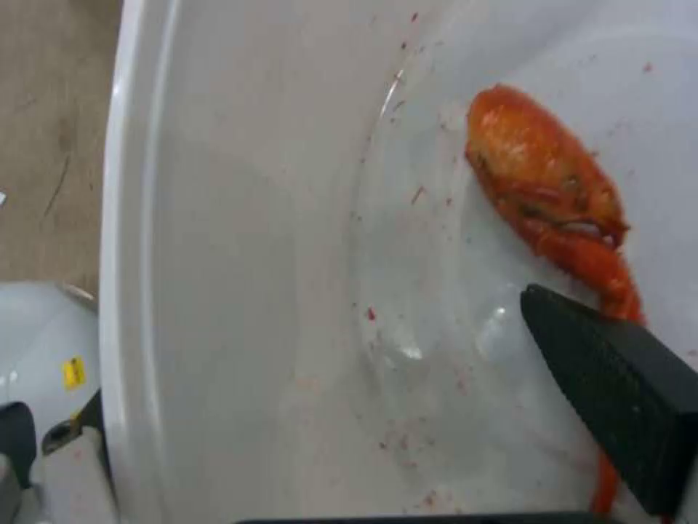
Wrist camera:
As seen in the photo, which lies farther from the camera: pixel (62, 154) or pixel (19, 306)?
The farther one is pixel (62, 154).

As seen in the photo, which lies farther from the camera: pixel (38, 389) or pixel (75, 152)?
The farther one is pixel (75, 152).

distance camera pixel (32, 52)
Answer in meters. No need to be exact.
Looks like 1.05 m.

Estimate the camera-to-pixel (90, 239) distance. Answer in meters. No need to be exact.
It's about 0.95 m away.

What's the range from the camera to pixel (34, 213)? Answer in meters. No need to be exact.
Its depth is about 0.96 m.

